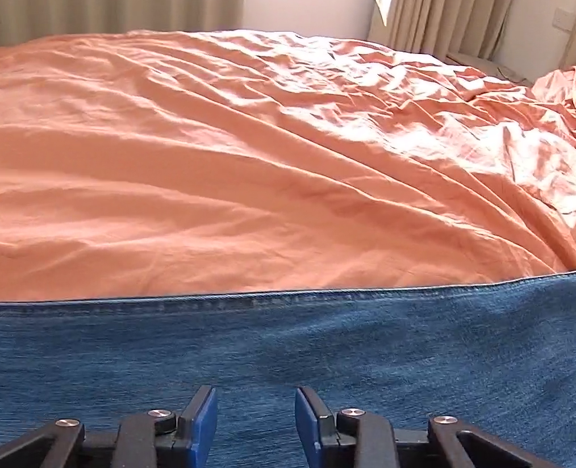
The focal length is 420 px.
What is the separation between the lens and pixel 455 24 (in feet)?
5.416

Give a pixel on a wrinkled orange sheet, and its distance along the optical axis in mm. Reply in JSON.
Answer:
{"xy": [196, 154], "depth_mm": 392}

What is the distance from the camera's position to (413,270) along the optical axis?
1.135ft

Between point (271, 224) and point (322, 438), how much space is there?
26.8 cm

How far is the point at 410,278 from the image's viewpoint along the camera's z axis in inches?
13.29

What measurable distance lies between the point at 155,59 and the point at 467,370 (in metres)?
0.651

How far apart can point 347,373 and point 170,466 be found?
0.608ft

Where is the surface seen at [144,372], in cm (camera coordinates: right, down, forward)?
(-8.3, 7.9, 22.9)

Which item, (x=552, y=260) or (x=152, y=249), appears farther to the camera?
(x=552, y=260)

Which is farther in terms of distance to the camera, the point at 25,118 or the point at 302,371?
the point at 25,118

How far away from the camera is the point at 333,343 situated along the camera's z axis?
269 millimetres

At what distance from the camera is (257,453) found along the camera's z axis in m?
0.204

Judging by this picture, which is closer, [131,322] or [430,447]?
[430,447]

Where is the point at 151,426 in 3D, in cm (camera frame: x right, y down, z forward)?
(-3.1, 4.3, 8.7)

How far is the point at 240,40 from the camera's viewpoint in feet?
2.731

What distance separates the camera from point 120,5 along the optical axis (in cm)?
124.7

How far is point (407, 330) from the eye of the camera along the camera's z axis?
0.288m

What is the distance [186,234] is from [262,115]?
262mm
